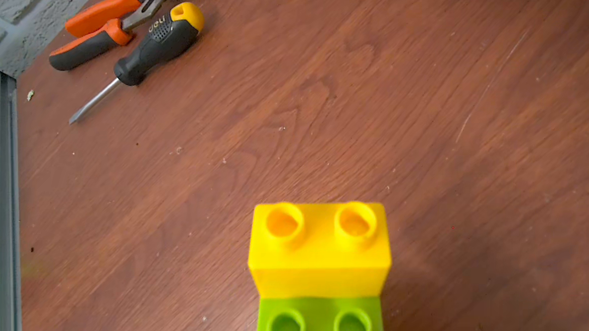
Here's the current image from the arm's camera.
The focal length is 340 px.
> Check the length of the yellow brick @ (319, 247).
A. 0.033 m
B. 0.320 m
C. 0.071 m
D. 0.150 m
A
> Where along the depth axis is the yellow brick @ (319, 247), counting from the camera?
A. 0.138 m
B. 0.080 m
B
